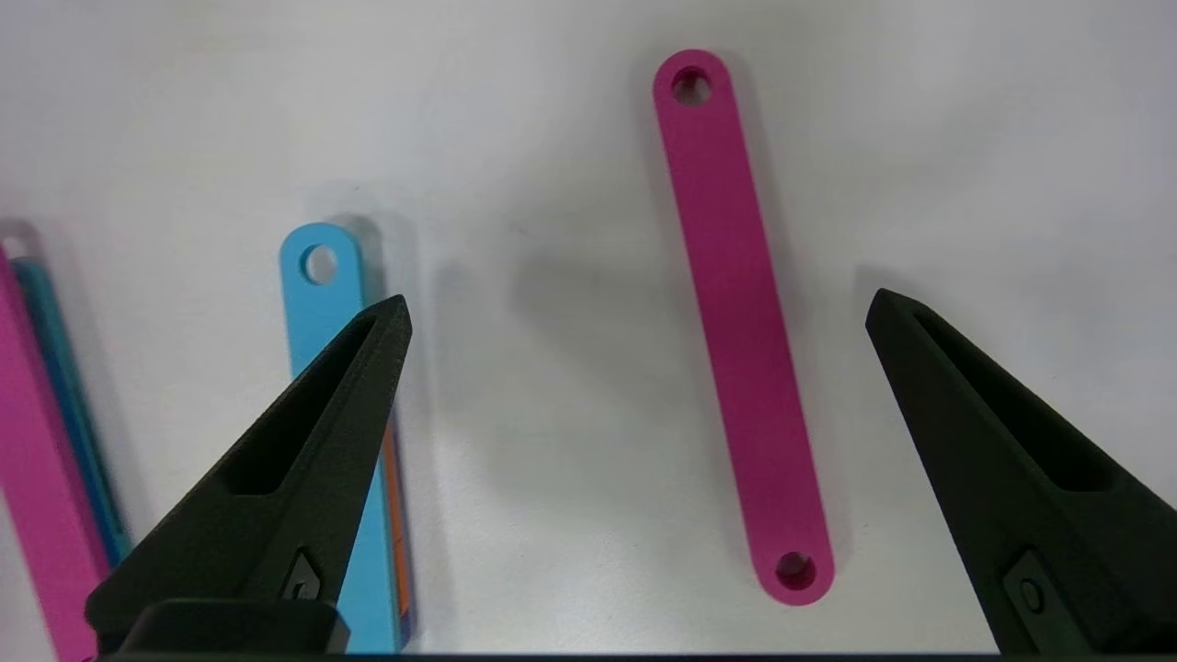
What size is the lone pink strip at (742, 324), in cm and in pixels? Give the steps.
Physical span ≈ 12.6 cm
Edge pixels: (684, 50), (803, 605)
Span in the image = √((803 − 684)² + (605 − 50)²) = 568 px
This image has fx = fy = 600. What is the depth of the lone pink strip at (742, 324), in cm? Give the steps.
Distance from the camera = focal length × physical span / span in the image = 600 × 12.6 / 568 = 13.3 cm
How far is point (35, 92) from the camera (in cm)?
16.1
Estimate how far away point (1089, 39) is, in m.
0.128
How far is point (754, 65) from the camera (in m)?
0.138
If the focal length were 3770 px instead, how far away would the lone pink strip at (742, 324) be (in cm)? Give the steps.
Distance from the camera = focal length × physical span / span in the image = 3770 × 12.6 / 568 = 83.6 cm
